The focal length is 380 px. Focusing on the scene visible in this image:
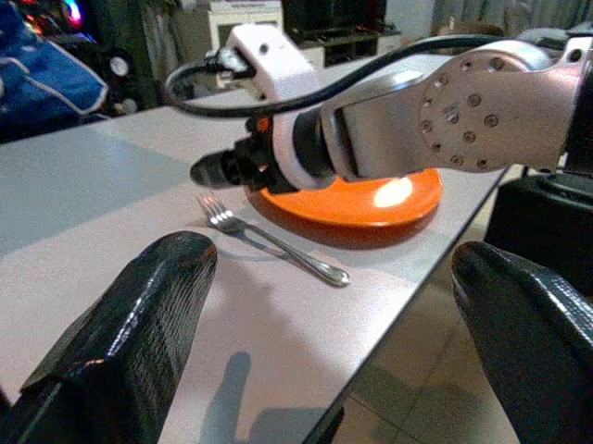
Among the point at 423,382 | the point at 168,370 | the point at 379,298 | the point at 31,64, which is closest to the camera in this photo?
the point at 168,370

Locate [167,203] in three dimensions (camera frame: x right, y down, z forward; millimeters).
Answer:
(-146, -21, 410)

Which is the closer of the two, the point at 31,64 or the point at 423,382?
the point at 31,64

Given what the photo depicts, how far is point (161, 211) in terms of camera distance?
0.396 meters

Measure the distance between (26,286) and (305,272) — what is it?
0.737 feet

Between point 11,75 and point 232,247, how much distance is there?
0.645 meters

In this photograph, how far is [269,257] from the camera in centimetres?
32.2

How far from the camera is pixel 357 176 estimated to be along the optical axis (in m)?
0.228

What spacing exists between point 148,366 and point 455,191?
408 millimetres

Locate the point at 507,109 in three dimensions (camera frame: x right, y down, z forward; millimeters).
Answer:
(89, -49, 162)

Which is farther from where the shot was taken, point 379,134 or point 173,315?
point 379,134

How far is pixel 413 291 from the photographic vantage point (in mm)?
288

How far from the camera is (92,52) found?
94.2 cm

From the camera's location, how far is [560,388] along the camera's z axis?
63 mm

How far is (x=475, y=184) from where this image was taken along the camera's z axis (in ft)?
1.399

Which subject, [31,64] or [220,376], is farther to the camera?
[31,64]

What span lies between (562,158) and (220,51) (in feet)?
0.637

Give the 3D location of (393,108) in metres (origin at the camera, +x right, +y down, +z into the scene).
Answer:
(0.047, -0.058, 0.191)

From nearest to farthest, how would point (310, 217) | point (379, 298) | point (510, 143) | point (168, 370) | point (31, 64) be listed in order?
point (168, 370) < point (510, 143) < point (379, 298) < point (310, 217) < point (31, 64)

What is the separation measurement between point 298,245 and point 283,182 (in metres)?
0.090

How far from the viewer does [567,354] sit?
2.43 inches

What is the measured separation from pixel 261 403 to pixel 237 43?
0.214m

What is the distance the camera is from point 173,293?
0.074 m
